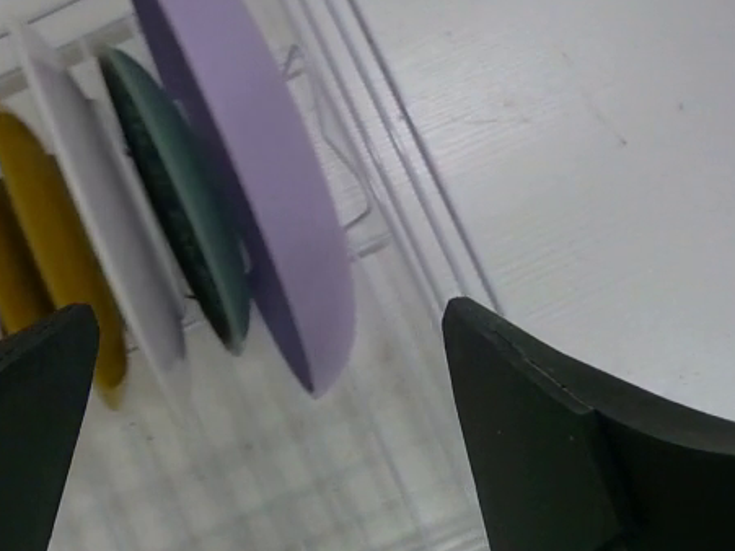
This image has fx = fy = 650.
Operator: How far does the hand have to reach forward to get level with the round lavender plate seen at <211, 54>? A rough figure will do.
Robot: 0.07 m from the fingertips.
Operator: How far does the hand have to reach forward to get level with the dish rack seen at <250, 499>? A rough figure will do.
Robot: 0.03 m from the fingertips.
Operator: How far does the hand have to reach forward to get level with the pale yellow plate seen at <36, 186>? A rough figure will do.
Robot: 0.08 m from the fingertips.
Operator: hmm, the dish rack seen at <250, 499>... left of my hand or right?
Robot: From what I can see, left.
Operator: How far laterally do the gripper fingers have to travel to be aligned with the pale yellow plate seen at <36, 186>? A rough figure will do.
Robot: It's 0.08 m to the left.
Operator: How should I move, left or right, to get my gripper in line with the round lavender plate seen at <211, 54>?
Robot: Left, as far as I can tell.
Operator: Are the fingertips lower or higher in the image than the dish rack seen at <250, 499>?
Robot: The fingertips are higher in the image.
